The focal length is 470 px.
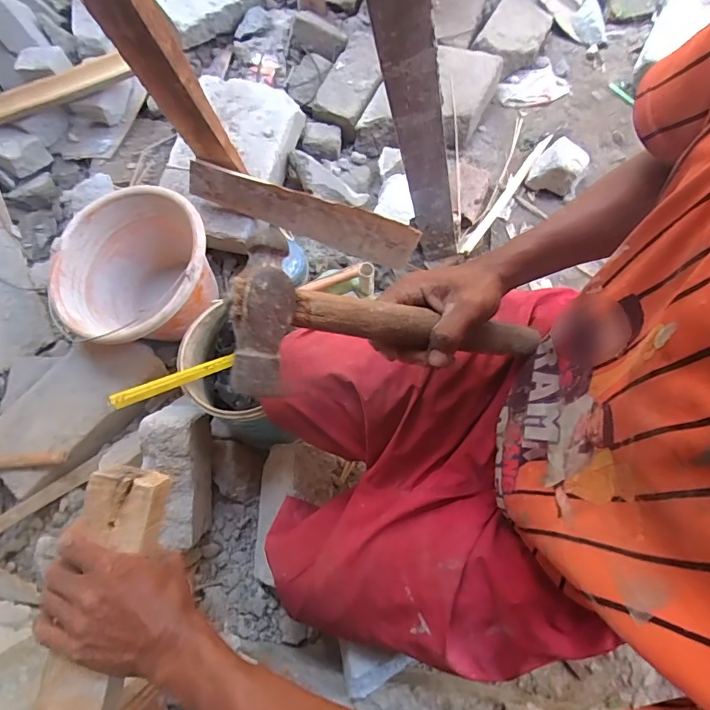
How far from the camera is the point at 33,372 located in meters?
0.833

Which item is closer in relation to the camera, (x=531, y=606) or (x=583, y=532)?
(x=583, y=532)

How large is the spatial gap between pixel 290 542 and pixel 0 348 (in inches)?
25.39

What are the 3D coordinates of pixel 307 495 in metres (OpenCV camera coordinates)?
(-0.068, 0.199, 0.663)

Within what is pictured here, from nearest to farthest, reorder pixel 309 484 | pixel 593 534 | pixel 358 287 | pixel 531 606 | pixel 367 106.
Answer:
pixel 593 534
pixel 531 606
pixel 309 484
pixel 358 287
pixel 367 106

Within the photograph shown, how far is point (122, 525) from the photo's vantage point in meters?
0.377

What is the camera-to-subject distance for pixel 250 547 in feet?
2.432

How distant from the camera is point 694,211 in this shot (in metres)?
0.245

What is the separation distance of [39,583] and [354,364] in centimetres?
63.5

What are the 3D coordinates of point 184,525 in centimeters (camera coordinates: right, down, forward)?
(-23.8, 23.7, 65.0)

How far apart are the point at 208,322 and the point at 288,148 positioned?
40.2cm

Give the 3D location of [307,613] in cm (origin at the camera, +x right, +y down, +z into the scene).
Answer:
(-5.4, 29.3, 53.1)

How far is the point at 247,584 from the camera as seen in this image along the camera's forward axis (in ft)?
2.353

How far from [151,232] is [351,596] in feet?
2.212

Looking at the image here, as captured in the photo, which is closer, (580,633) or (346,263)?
(580,633)

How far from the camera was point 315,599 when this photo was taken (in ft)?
1.701

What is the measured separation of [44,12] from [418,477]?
3.934 feet

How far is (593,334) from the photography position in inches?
13.63

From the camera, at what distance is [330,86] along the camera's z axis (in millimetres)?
940

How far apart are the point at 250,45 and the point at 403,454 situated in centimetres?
94.8

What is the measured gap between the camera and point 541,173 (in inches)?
34.56

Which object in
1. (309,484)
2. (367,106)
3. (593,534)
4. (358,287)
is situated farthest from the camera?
(367,106)

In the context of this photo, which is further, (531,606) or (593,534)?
(531,606)
